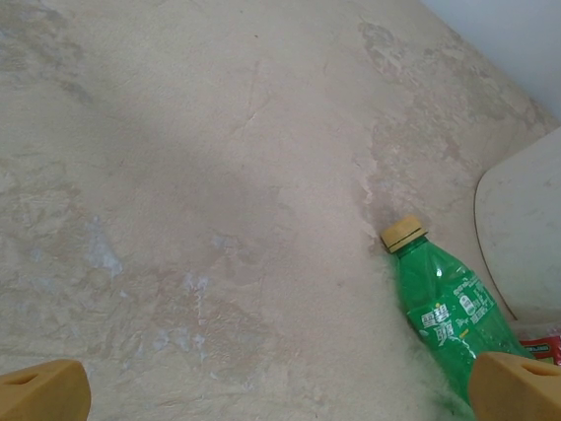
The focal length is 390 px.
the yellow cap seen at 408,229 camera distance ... 288 mm
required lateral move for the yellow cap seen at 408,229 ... right
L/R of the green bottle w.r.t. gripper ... right
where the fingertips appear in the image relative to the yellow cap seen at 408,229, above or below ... below
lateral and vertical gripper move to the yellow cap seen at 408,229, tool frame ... 100 mm to the right and 51 mm down
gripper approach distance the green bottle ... 143 mm
